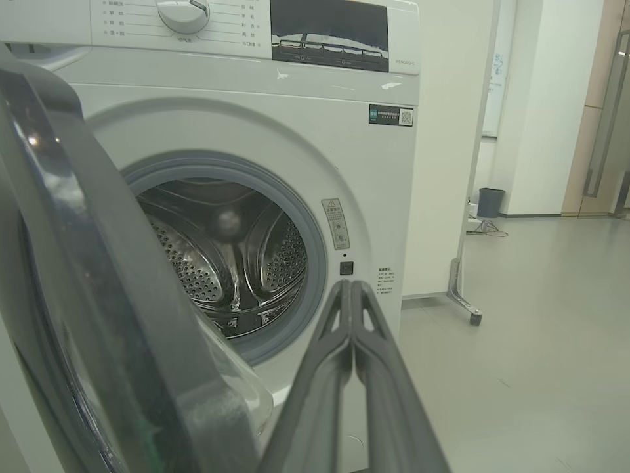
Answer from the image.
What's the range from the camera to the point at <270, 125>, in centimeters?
42.8 cm.
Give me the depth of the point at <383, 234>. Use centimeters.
49.1 cm.
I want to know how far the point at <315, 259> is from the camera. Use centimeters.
49.3 cm.
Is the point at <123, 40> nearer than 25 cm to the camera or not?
Nope.
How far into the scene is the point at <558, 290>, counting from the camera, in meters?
1.509 m.
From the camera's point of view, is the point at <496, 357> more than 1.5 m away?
Nope.
